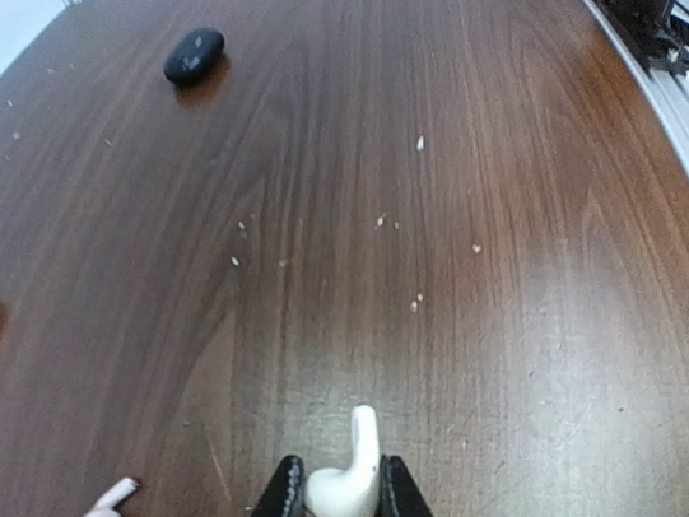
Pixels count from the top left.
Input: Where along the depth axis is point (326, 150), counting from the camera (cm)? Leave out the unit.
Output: 24.6
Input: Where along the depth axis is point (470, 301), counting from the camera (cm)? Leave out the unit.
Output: 18.8
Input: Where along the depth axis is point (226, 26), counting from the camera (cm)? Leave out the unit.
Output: 35.1
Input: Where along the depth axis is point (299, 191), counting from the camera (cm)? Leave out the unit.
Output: 23.1
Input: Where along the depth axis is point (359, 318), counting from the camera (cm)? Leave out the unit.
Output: 18.8
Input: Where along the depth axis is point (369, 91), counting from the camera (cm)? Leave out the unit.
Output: 27.3
